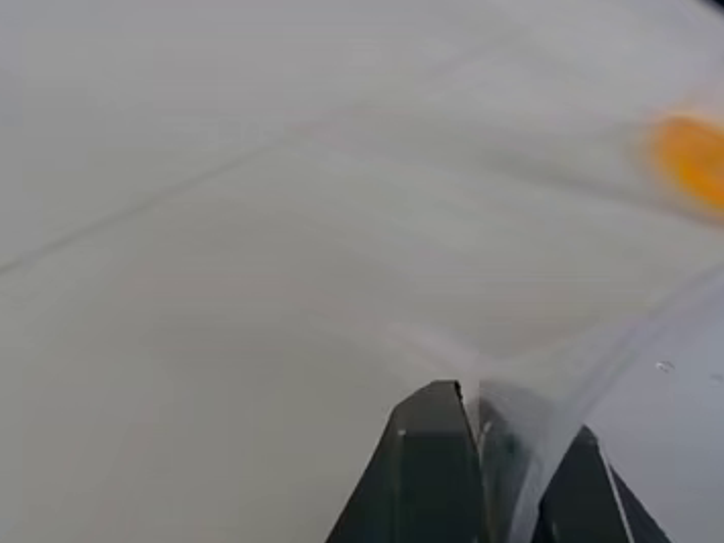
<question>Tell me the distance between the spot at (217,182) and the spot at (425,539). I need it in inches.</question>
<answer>Looks like 11.4 in.</answer>
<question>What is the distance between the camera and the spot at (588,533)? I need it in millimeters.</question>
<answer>The camera is 62 mm from the spot at (588,533).</answer>
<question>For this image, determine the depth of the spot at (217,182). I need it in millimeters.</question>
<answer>339 mm, roughly.</answer>
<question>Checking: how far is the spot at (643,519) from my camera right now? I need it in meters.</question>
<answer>The depth is 0.064 m.</answer>
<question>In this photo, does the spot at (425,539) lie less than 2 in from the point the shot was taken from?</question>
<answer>Nope</answer>
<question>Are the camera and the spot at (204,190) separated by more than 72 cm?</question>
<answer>Nope</answer>
